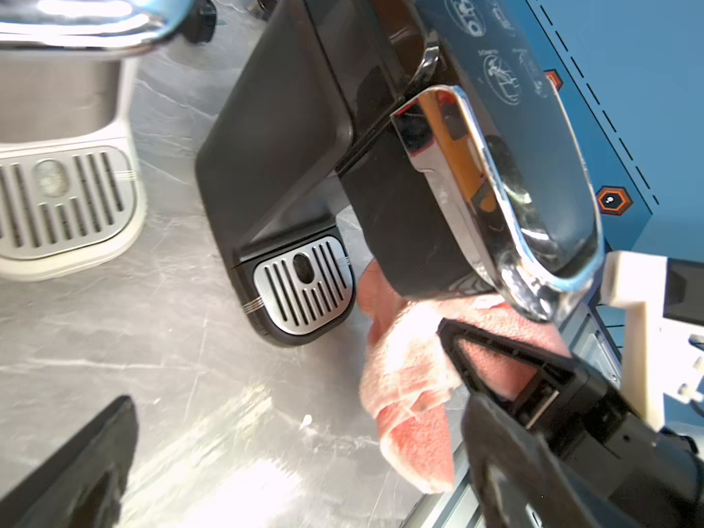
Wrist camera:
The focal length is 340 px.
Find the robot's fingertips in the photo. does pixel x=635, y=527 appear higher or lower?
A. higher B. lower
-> B. lower
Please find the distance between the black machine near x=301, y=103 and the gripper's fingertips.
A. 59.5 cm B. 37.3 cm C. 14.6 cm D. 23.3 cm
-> C. 14.6 cm
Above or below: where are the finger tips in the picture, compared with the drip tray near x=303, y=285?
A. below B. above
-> A. below
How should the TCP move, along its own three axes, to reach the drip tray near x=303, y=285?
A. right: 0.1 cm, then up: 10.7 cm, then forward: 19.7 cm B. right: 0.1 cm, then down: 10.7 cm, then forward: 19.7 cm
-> B. right: 0.1 cm, then down: 10.7 cm, then forward: 19.7 cm
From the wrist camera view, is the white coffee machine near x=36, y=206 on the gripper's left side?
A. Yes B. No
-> A. Yes
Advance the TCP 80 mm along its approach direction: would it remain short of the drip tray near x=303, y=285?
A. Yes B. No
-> A. Yes
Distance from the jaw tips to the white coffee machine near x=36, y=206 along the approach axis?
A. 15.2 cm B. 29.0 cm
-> A. 15.2 cm
